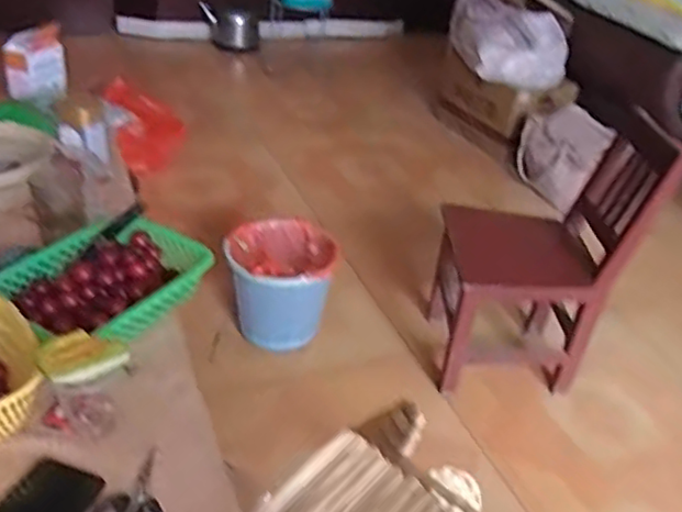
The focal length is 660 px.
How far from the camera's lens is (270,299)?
53.08 inches

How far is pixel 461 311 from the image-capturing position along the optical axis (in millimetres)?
1253

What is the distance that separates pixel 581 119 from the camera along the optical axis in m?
2.079

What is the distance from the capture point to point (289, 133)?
242.9 centimetres

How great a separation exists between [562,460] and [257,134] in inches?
63.44

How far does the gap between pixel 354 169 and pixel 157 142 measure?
0.722 meters

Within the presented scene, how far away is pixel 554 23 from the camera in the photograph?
2.197 m

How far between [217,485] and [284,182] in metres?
1.456

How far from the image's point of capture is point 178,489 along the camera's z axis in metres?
0.658

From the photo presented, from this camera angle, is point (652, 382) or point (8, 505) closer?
point (8, 505)

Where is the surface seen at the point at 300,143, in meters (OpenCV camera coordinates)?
(-0.146, -0.407, 2.393)

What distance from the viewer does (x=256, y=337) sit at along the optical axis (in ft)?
4.658

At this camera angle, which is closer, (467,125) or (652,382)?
(652,382)

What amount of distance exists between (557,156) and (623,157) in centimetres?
79.9

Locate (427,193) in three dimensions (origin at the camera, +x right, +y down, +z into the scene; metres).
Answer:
(0.293, -0.209, 2.231)

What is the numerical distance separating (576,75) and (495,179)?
0.499m

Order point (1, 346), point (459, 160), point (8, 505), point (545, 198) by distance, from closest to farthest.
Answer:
point (8, 505) → point (1, 346) → point (545, 198) → point (459, 160)

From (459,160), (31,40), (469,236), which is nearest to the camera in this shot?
(31,40)

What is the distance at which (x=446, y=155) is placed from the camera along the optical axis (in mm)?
2364

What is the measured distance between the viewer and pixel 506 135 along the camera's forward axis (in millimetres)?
2310

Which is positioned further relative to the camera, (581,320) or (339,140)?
(339,140)

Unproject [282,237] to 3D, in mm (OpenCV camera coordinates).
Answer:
(-128, -40, 1461)

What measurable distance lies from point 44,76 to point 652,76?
5.895ft
